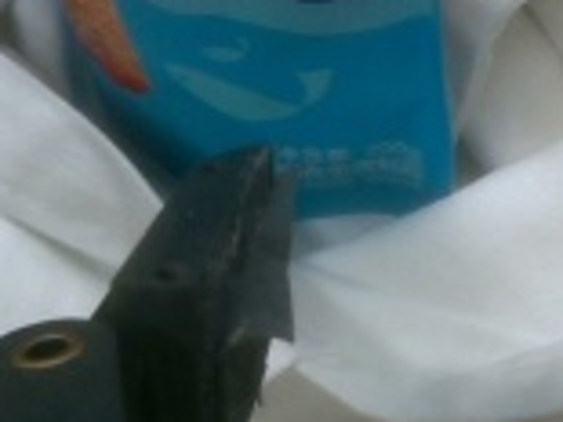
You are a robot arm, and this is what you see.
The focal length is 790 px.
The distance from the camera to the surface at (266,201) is 4 in.
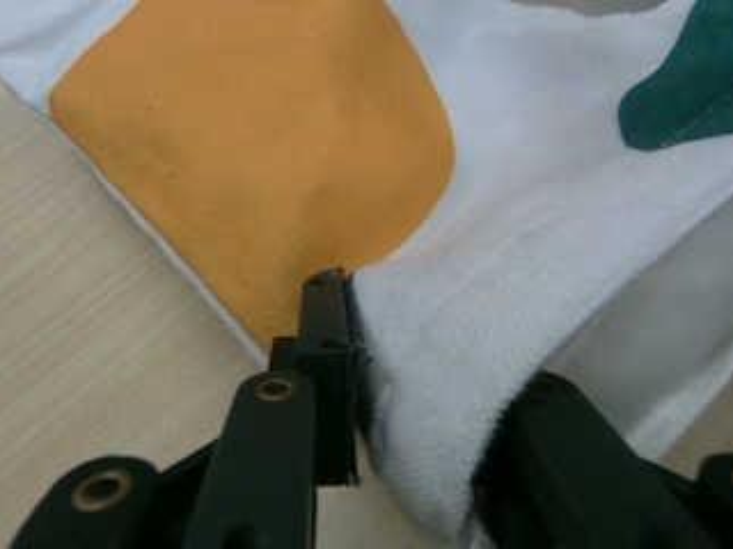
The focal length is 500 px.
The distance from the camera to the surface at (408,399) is 3 in.
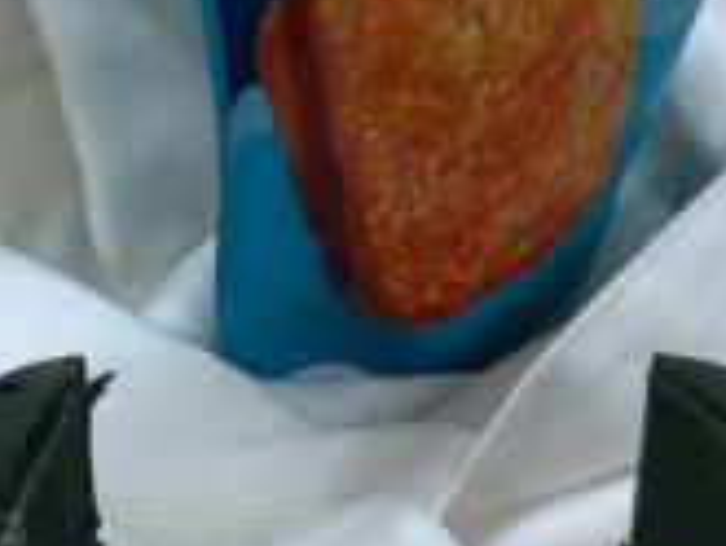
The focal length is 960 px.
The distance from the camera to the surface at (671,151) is 10 in.
